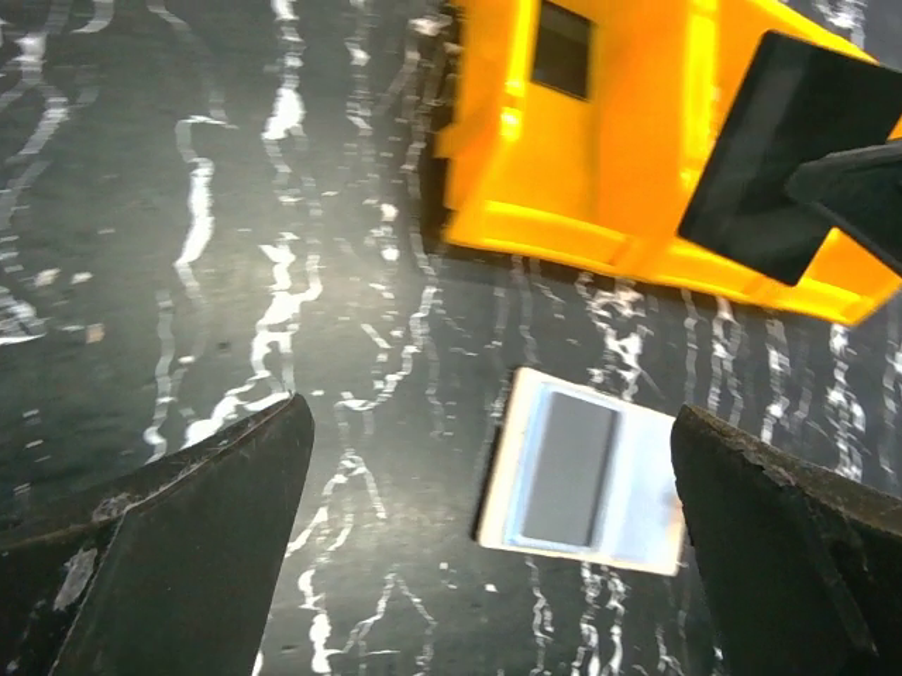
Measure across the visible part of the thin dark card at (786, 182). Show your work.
True size: about 8.1 cm
Opposite edges: (749, 267), (843, 53)
Size in pixels = sqrt((843 - 749)^2 + (267 - 53)^2) = 234 px
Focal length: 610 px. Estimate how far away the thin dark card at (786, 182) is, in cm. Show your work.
Distance = focal length * true size / size in pixels = 610 * 8.1 / 234 = 21.1 cm
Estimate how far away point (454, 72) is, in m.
0.347
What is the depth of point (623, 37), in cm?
38.6
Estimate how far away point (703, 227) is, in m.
0.250
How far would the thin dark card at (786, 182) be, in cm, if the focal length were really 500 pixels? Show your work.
Distance = focal length * true size / size in pixels = 500 * 8.1 / 234 = 17.3 cm
